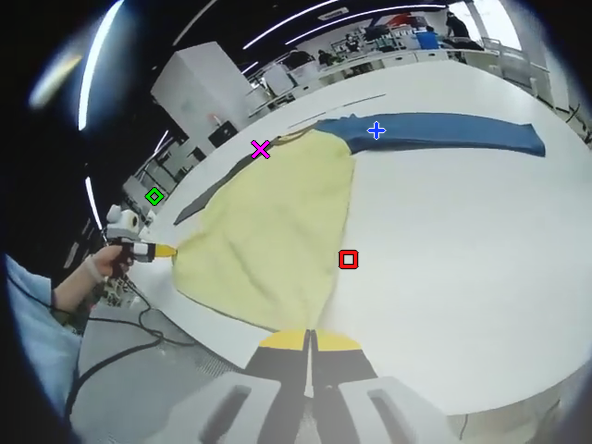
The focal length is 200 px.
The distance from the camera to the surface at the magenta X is 0.484 meters.
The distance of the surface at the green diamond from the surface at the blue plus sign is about 6.108 meters.
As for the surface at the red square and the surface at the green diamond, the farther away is the surface at the green diamond.
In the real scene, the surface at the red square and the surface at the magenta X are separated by 0.447 meters, point to point.
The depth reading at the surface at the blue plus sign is 0.248 meters.
